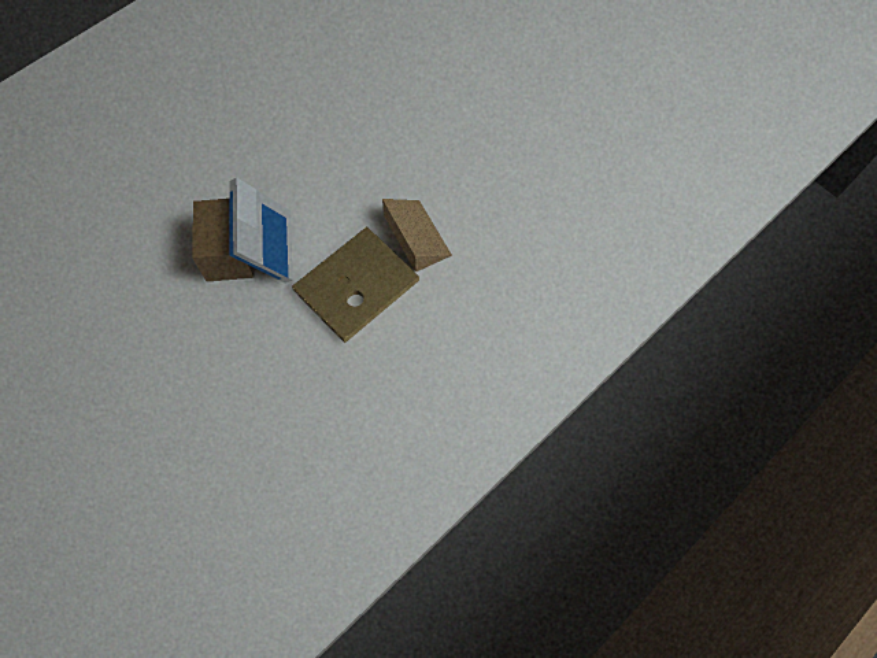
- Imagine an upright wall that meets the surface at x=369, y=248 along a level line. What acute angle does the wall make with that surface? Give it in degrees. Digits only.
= 90
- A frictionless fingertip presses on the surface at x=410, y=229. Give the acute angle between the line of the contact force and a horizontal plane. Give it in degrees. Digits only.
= 52
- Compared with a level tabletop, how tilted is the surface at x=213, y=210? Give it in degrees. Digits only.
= 0
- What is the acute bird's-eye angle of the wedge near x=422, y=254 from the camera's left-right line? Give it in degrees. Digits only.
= 62
